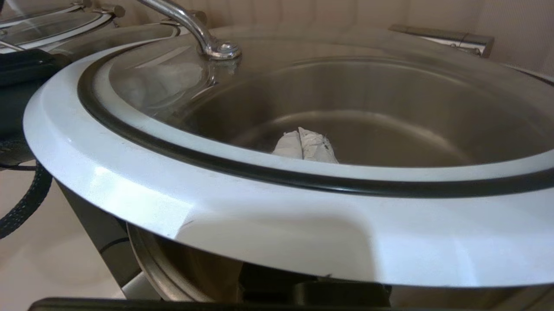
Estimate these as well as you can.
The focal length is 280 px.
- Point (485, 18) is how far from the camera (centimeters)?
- Approximately 29.2 cm.
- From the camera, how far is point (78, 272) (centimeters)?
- Maybe 28.9 cm.
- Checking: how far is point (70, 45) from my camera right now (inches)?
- Somewhere near 21.0 in.
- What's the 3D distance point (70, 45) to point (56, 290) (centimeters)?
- Roughly 47.0 cm.
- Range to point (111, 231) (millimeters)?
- Estimated at 329 mm.
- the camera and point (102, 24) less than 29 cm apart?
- no
